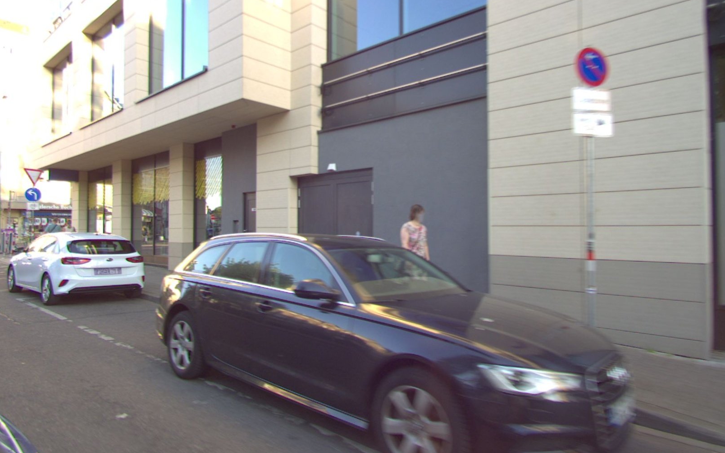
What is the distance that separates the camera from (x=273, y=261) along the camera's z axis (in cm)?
497

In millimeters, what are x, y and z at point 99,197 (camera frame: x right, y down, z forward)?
(-11370, -1211, 19513)

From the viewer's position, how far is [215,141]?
1307cm

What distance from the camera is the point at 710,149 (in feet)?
16.3

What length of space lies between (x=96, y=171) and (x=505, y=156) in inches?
745

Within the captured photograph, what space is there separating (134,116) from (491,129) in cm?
1038

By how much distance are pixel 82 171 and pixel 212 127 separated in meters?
11.4

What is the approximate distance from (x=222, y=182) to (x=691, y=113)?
11.0 m

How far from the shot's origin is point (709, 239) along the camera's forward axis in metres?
4.98

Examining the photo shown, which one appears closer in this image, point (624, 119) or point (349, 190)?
point (624, 119)

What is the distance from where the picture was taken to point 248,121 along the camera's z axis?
1098cm

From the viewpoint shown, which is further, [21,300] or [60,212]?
[60,212]

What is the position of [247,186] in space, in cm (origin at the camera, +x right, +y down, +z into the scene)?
(-291, -98, 1138)

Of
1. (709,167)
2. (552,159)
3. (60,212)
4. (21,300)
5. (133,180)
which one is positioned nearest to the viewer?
(709,167)

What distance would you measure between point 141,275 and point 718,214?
33.2 ft

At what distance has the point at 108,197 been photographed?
61.5ft

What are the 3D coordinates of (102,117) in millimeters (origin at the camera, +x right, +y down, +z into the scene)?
(-9486, -3851, 16378)

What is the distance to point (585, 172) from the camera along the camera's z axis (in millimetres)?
5827

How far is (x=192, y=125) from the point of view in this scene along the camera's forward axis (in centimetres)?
1131

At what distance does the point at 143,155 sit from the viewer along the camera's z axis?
1552 cm

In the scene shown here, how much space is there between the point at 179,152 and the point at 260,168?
4479 mm

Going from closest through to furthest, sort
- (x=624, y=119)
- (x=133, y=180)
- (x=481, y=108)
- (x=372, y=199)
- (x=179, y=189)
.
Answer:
(x=624, y=119)
(x=481, y=108)
(x=372, y=199)
(x=179, y=189)
(x=133, y=180)

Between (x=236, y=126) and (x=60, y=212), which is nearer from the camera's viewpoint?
(x=236, y=126)
